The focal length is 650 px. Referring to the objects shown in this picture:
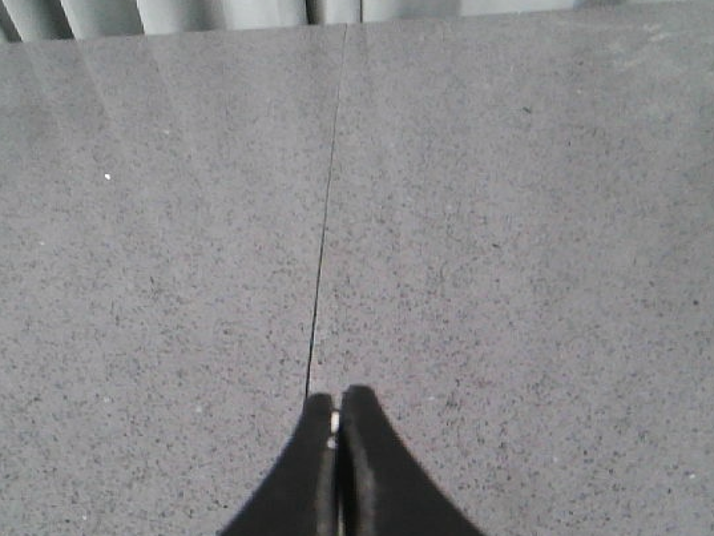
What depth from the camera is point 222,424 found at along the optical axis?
0.370 metres

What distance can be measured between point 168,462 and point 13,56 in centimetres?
56.1

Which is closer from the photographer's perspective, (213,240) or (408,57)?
(213,240)

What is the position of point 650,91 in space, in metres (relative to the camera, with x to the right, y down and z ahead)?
(0.251, -0.151, 0.572)

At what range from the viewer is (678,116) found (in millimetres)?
544

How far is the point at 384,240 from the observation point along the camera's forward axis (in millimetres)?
466

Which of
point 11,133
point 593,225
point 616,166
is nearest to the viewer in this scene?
point 593,225

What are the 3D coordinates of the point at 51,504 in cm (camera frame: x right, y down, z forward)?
(-16.0, 12.4, 34.2)

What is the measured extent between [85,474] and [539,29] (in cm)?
57.3

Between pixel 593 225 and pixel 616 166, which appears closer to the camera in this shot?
pixel 593 225

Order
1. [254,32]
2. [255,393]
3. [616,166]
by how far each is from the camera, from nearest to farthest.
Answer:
[255,393], [616,166], [254,32]

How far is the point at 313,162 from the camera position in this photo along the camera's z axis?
537 millimetres

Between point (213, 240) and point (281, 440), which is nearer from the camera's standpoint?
point (281, 440)

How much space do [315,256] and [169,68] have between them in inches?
12.96

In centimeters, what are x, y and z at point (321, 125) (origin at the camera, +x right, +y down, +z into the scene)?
(-3.2, -12.5, 57.5)

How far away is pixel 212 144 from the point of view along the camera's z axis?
56.6cm

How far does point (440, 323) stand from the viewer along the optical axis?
0.410 m

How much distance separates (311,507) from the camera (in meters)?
0.077

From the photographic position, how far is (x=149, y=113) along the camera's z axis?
0.609 m

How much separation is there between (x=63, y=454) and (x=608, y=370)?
0.309m

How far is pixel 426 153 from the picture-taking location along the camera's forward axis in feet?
1.754

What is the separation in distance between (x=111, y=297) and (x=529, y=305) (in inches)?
10.98

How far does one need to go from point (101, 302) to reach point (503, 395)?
0.269 meters
